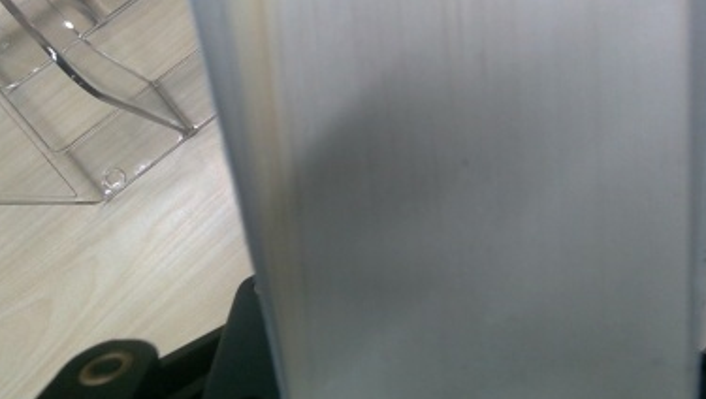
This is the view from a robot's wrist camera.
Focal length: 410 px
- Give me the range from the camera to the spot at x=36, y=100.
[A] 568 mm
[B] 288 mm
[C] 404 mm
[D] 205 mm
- [B]
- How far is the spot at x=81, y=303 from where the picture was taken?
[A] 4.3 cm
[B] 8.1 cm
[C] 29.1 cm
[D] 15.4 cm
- [C]
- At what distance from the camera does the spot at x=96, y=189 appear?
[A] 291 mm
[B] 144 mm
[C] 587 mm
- [A]
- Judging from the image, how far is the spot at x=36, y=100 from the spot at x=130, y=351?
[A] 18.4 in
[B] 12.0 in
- [B]
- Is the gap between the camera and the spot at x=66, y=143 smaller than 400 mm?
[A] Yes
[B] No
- [A]
